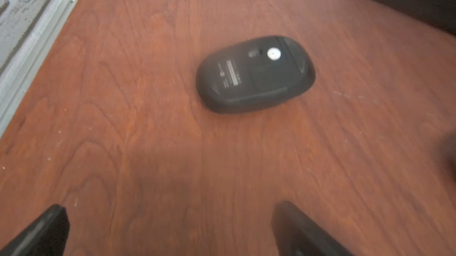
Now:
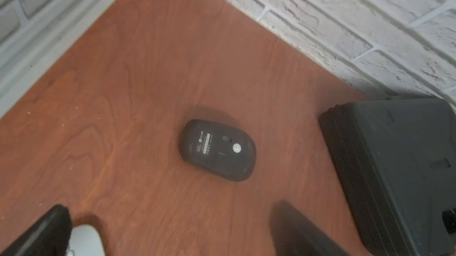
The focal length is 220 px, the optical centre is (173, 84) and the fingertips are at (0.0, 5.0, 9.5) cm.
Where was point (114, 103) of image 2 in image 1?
[102, 104]
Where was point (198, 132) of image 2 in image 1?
[214, 67]
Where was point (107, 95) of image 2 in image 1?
[91, 100]
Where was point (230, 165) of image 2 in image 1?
[280, 76]
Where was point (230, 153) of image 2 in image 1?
[269, 64]
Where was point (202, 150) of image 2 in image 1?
[232, 82]
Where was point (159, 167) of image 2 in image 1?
[191, 140]
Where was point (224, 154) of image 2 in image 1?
[263, 69]
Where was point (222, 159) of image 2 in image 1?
[263, 77]
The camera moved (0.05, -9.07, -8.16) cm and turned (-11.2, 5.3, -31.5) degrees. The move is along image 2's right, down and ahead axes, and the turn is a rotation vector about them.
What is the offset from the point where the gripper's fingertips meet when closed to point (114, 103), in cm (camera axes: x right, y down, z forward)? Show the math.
Match in image 1: (102, 104)
Lens distortion: small
Corrected for the turn = (102, 104) rotated by (11.2, -5.3, 31.5) degrees = (90, 15)
Parallax in y = 15 - 103 = -88 px
Pixels from centre = 15 - 84 = -69 px
Depth = (focal length * move down - pixels from centre * move ahead) / parallax = (220 * (-9.07) - (-69) * (-8.16)) / (-88) = (-1995.4 - 563.04) / (-88) = -2558.44 / (-88) = 29.1 cm
Right of the camera = (x - centre x) * depth / focal length = (114 - 173) * 29.1 / 220 = -7.8 cm
Down from the camera = (y - centre y) * depth / focal length = (103 - 84) * 29.1 / 220 = 2.5 cm
Offset = (right, down, depth) - fingertips = (-7.8, 2.5, 29.1) - (0.0, 5.0, 9.5) = (-7.8, -2.5, 19.6) cm
Between the fingers? no
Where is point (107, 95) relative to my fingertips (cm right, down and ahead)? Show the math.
Match in image 1: (91, 100)
Lens distortion: small
Corrected for the turn = (91, 100) rotated by (11.2, -5.3, 31.5) degrees = (81, 5)
Parallax in y = 5 - 95 = -90 px
Pixels from centre = 5 - 84 = -79 px
Depth = (focal length * move down - pixels from centre * move ahead) / parallax = (220 * (-9.07) - (-79) * (-8.16)) / (-90) = (-1995.4 - 644.64) / (-90) = -2640.04 / (-90) = 29.3 cm
Right of the camera = (x - centre x) * depth / focal length = (107 - 173) * 29.3 / 220 = -8.8 cm
Down from the camera = (y - centre y) * depth / focal length = (95 - 84) * 29.3 / 220 = 1.5 cm
Offset = (right, down, depth) - fingertips = (-8.8, 1.5, 29.3) - (0.0, 5.0, 9.5) = (-8.8, -3.5, 19.8) cm
Between the fingers? no
